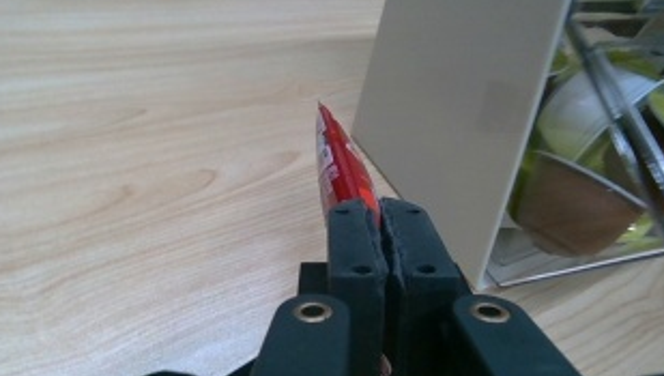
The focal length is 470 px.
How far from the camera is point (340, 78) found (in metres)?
0.344

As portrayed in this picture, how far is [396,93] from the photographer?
0.250 meters

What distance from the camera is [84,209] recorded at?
20.9 cm

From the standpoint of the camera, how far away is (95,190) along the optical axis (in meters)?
0.219

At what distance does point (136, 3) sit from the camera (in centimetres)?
36.5

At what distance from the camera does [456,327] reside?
0.229ft

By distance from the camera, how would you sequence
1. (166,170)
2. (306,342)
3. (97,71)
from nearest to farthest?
(306,342) → (166,170) → (97,71)

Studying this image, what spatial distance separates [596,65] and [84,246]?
0.216 m

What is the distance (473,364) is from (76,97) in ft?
0.895

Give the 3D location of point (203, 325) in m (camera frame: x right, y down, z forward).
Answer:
(-0.051, 0.054, 0.180)

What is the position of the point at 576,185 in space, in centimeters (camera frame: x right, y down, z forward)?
(9.6, -0.1, 18.3)

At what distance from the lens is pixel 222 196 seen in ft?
0.765

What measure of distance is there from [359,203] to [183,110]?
19.4 cm

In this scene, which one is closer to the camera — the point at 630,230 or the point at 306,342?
the point at 306,342

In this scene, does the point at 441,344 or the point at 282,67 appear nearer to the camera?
the point at 441,344

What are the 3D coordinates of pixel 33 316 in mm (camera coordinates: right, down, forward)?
(-111, 48, 169)

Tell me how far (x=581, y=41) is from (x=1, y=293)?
9.33 inches

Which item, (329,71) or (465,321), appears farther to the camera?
(329,71)

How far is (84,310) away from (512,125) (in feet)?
0.591

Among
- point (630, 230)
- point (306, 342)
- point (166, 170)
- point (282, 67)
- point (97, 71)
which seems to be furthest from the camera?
point (282, 67)

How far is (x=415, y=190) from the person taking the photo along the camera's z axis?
24.6cm

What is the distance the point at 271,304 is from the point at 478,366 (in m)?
0.142

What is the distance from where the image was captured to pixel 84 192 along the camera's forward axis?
0.216 meters
